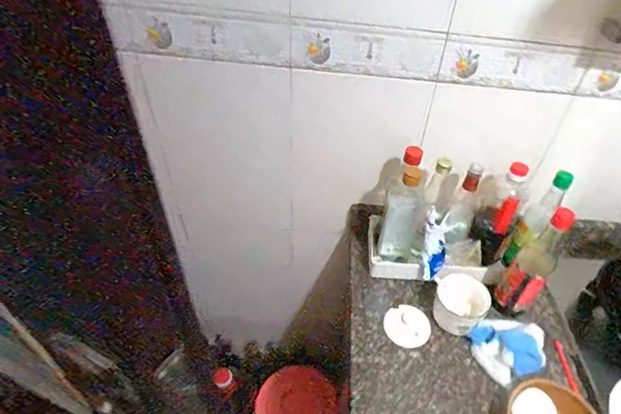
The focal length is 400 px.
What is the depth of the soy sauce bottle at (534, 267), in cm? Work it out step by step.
Opposite edges: (570, 209), (502, 312)
Actual span ≈ 21.7 cm
Span in the image = √((570 - 502)² + (312 - 209)²) = 123 px
Depth = focal length · actual span / span in the image = 400 · 21.7 / 123 = 70.6 cm
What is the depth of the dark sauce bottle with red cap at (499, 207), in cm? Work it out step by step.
Opposite edges: (527, 166), (481, 264)
Actual span ≈ 21.3 cm
Span in the image = √((527 - 481)² + (264 - 166)²) = 108 px
Depth = focal length · actual span / span in the image = 400 · 21.3 / 108 = 78.9 cm
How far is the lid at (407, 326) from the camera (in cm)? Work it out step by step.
Opposite edges: (383, 326), (431, 326)
Actual span ≈ 8.7 cm
Span in the image = 431 - 383 = 48 px
Depth = focal length · actual span / span in the image = 400 · 8.7 / 48 = 72.5 cm
